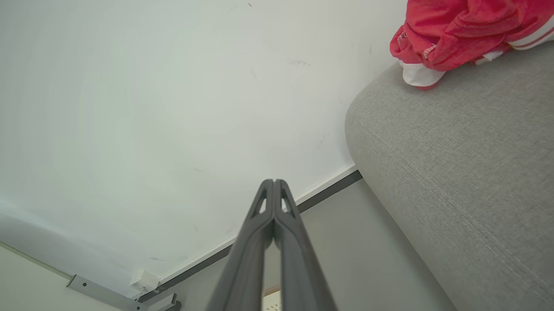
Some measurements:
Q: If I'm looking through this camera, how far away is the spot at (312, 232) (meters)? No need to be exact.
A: approx. 0.70 meters
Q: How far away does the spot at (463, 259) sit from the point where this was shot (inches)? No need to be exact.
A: approx. 7 inches
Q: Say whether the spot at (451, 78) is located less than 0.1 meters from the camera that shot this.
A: no
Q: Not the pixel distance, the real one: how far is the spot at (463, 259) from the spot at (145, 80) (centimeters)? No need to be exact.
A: approx. 67 centimeters
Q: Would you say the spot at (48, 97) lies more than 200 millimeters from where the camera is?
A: yes
